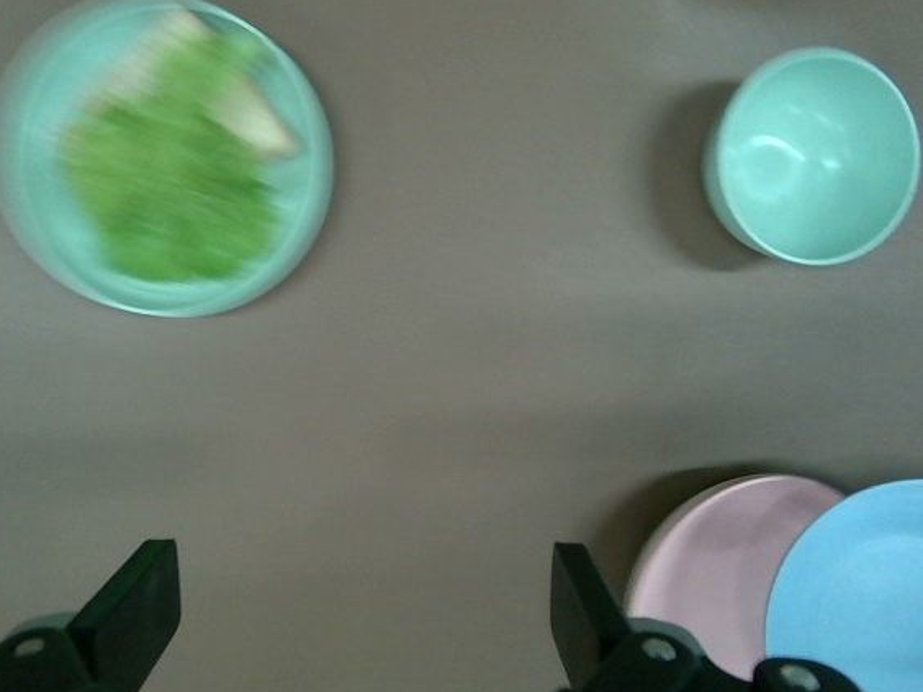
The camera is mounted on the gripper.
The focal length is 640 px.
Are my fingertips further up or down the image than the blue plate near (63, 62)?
In the image, the fingertips appear further down.
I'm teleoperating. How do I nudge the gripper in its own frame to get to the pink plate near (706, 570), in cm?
The gripper should go 21.9 centimeters right, 12.0 centimeters down and 26.3 centimeters forward.
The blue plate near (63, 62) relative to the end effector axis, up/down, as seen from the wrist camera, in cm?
Approximately 21.5 centimeters up.
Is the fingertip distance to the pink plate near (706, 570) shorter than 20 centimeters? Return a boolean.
false
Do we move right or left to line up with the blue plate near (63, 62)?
Confirmed: left.
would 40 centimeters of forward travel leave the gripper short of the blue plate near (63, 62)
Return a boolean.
false
